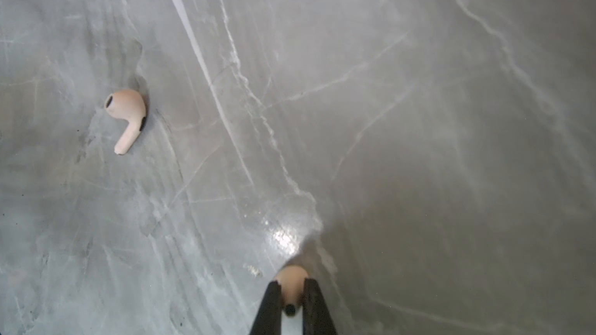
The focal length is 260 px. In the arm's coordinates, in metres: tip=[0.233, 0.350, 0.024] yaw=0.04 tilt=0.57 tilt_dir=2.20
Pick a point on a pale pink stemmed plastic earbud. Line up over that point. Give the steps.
Pale pink stemmed plastic earbud: at (124, 103)
Where the gripper would land: (294, 286)
Error right in the image ≈ -0.081 m
Error up in the image ≈ 0.069 m
Image right, in the arm's axes = (cos(yaw), sin(yaw)) = (cos(0.04), sin(0.04)) = (0.999, 0.040)
Image up, in the arm's axes = (-sin(yaw), cos(yaw)) = (-0.040, 0.999)
Move = error right * image right + error up * image up = -0.081 * (0.999, 0.040) + 0.069 * (-0.040, 0.999) = (-0.084, 0.066) m
Target = tip + move = (0.233, 0.350) + (-0.084, 0.066) = (0.149, 0.416) m
Distance to move = sqrt((-0.084)^2 + 0.066^2) = 0.107 m
Lined up to begin with (within 0.02 m)? 0.107 >= 0.02, so no
